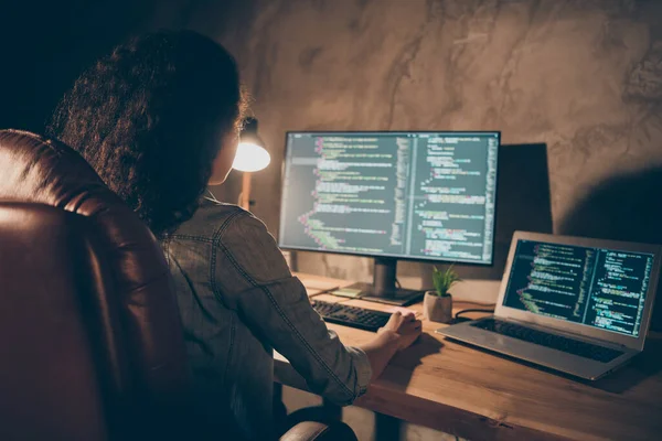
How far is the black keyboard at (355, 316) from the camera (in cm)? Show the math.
Opposite edges: (311, 305), (389, 319)
True size ≈ 19.8 cm
Size in pixels = √((389 − 311)² + (319 − 305)²) = 79 px
Focal length ≈ 500 px
Depth = focal length × true size / size in pixels = 500 × 19.8 / 79 = 125.3 cm
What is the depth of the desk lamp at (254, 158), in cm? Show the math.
Opposite edges: (258, 123), (238, 205)
True size ≈ 28.5 cm
Size in pixels = √((258 − 238)² + (205 − 123)²) = 84 px
Depth = focal length × true size / size in pixels = 500 × 28.5 / 84 = 169.6 cm
